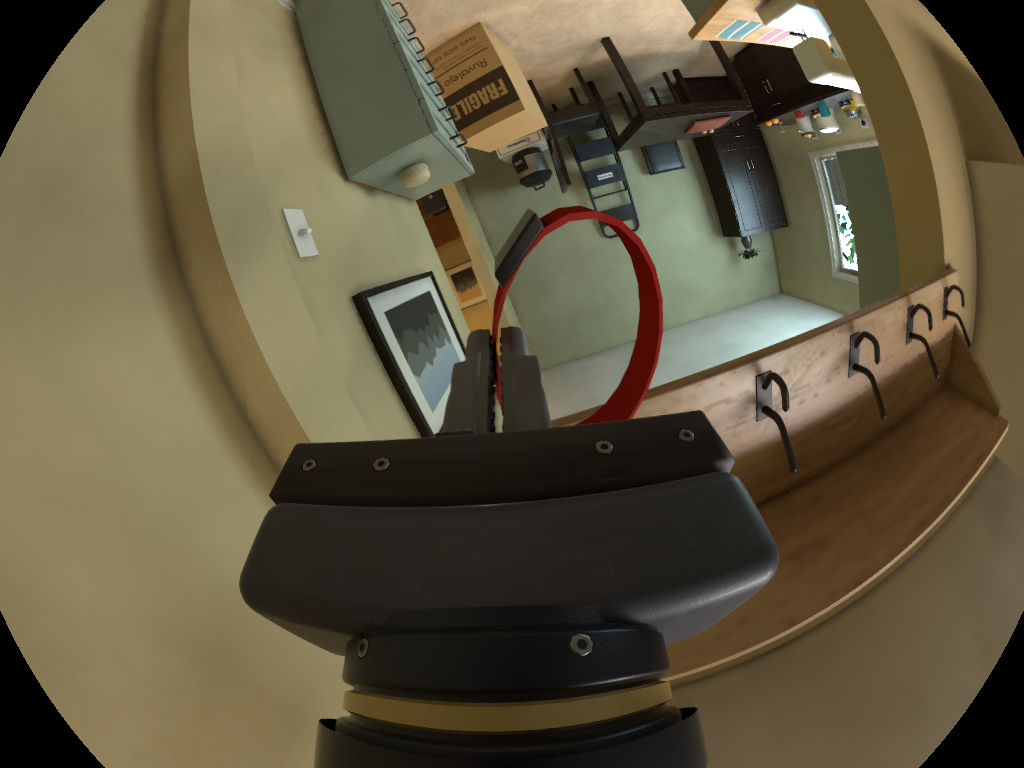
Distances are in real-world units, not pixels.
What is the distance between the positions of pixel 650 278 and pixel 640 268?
0.010 metres

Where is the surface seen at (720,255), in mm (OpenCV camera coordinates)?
(2416, -1489, 3197)

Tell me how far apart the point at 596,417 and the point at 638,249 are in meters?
0.103

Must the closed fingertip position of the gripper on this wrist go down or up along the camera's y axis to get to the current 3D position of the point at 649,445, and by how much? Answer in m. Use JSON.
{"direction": "down", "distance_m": 0.032}

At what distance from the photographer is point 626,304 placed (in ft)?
11.587

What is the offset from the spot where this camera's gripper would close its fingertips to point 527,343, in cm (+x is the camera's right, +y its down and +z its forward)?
(18.2, -43.9, 362.7)

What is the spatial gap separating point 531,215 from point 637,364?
96mm

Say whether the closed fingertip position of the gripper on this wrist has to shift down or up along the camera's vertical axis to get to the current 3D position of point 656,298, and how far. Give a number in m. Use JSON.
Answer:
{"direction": "up", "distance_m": 0.019}

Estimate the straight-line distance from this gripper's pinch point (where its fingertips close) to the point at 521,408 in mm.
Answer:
64

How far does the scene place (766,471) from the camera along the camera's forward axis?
328 millimetres

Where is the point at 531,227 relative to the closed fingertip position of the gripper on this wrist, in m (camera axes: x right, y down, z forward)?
(0.014, -0.038, -0.050)

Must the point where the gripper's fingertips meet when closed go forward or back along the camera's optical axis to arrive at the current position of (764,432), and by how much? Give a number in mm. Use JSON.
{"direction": "forward", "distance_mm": 144}

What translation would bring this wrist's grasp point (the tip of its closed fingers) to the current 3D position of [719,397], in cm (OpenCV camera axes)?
(21.5, 3.2, 13.1)

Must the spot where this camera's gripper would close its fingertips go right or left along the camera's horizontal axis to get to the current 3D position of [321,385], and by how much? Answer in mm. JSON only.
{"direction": "left", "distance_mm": 259}

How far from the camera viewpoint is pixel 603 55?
166.6 centimetres

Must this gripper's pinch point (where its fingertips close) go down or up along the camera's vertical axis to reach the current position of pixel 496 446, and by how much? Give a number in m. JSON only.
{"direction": "down", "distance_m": 0.032}

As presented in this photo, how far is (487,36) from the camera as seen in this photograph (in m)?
1.096

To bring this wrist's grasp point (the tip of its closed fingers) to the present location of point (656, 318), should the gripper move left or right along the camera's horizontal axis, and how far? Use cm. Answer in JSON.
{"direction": "right", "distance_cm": 7.2}

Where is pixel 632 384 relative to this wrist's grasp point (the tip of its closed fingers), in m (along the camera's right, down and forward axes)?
(0.071, 0.019, 0.009)

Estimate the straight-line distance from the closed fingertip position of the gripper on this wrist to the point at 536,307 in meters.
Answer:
3.562
